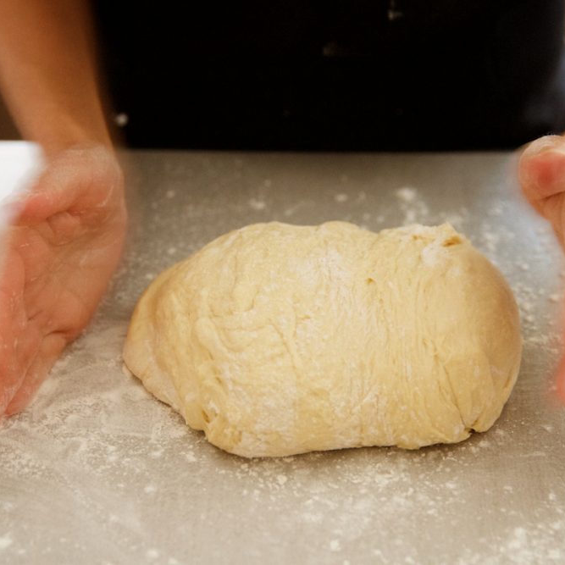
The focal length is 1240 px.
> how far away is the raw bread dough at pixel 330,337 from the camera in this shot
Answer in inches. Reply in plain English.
The raw bread dough at pixel 330,337 has a depth from the camera of 27.8 inches.
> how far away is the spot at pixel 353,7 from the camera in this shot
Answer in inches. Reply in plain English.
The spot at pixel 353,7 has a depth from the camera of 34.6 inches.
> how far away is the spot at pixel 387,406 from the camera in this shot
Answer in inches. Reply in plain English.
The spot at pixel 387,406 has a depth from the camera of 27.4 inches.
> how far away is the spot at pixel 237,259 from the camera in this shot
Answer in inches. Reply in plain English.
The spot at pixel 237,259 has a depth from the camera of 29.5 inches.
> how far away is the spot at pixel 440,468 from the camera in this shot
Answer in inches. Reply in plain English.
The spot at pixel 440,468 has a depth from the camera of 27.6 inches.
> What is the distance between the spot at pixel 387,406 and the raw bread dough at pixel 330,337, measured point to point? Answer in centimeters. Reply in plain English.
Between the spot at pixel 387,406 and the raw bread dough at pixel 330,337, the distance is 5.1 centimeters.
